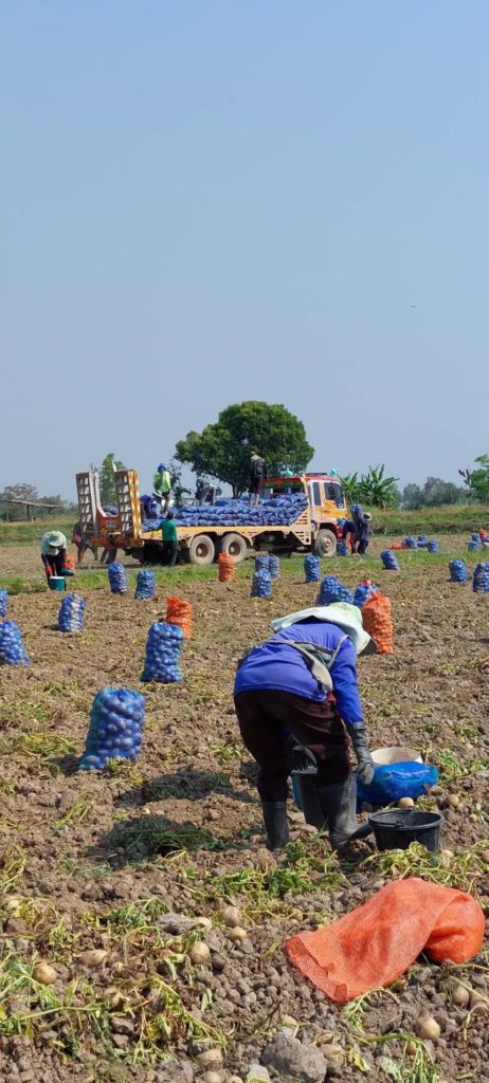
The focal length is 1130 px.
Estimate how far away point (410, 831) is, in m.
5.070
